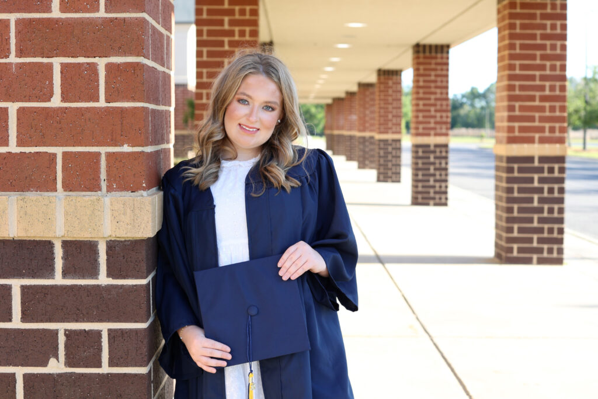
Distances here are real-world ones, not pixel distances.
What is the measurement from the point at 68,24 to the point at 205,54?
567 centimetres

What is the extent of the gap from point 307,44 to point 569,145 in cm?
4893

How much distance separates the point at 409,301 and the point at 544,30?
368 centimetres

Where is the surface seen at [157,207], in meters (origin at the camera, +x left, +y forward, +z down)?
(0.42, 2.09, 0.02)

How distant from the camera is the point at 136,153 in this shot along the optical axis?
6.49ft

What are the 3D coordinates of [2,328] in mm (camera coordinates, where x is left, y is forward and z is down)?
(872, 2051, 378)

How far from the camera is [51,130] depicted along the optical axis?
1958 mm

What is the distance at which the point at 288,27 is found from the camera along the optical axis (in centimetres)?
1166

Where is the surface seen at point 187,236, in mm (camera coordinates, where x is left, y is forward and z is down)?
(340, 2133, 113)

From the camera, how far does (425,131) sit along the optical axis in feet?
45.9

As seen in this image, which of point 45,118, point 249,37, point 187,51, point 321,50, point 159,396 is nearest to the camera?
point 45,118

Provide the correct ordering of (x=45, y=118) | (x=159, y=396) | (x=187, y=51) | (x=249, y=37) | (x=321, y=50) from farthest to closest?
(x=187, y=51)
(x=321, y=50)
(x=249, y=37)
(x=159, y=396)
(x=45, y=118)

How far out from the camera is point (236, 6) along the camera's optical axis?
7527mm

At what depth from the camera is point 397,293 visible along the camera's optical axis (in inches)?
245

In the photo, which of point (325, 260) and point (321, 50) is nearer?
point (325, 260)

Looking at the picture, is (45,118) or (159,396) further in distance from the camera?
(159,396)

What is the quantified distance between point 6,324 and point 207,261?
61 cm

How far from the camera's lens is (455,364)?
171 inches

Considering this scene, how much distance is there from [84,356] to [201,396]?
0.37 m

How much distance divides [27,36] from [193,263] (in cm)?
80

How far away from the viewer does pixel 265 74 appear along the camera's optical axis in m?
2.20

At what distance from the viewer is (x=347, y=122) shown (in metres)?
32.8
